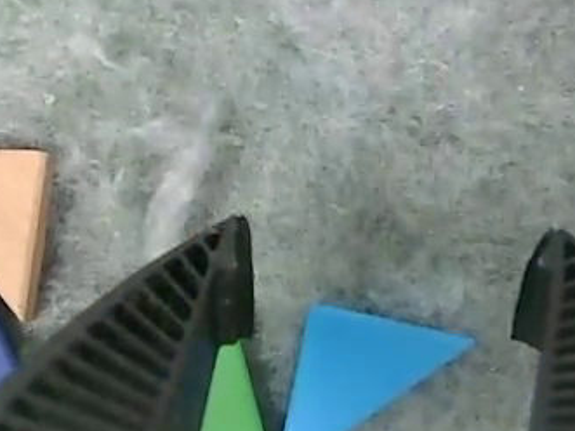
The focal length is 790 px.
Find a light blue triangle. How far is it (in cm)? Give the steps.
Position in the image: (358, 362)
Edge pixels: (310, 312), (378, 410)
Apparent span = √((378 - 310)² + (410 - 312)²) = 119 px
Real span ≈ 2.4 cm
Depth = focal length · real span / apparent span = 790 · 2.4 / 119 = 15.9 cm
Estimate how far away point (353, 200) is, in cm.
18.1
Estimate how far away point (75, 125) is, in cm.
18.2
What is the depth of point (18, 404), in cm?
8.6
